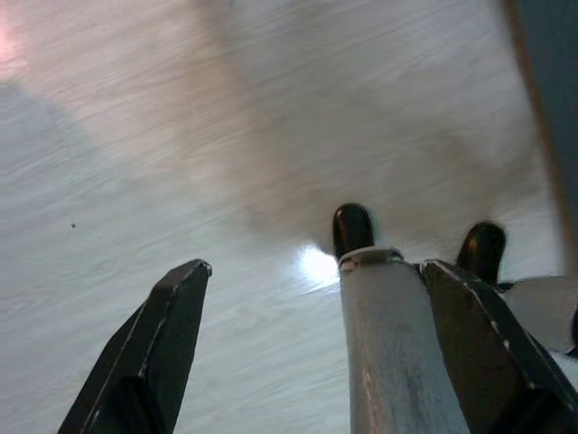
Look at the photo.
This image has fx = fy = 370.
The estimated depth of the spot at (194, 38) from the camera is 60 cm.
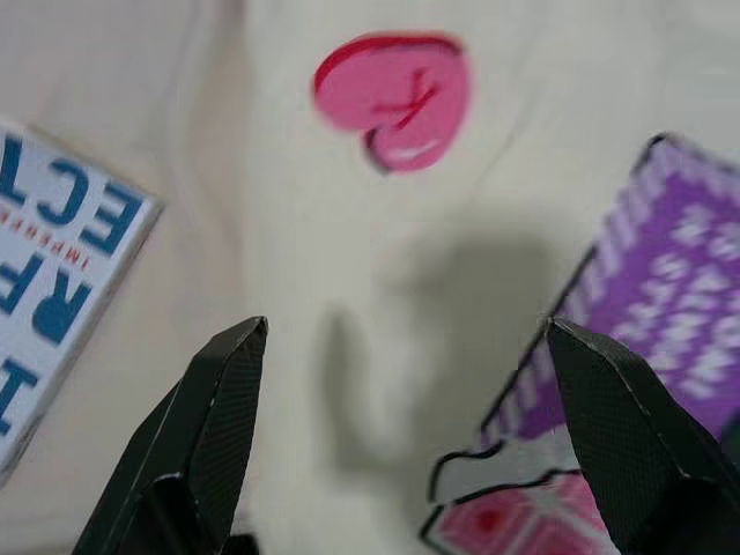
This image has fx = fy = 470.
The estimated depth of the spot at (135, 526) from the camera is 6 cm.
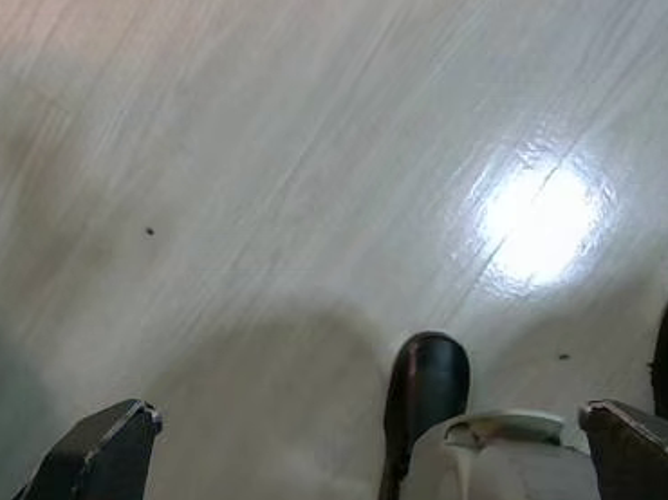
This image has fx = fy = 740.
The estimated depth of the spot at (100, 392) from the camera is 66 cm.
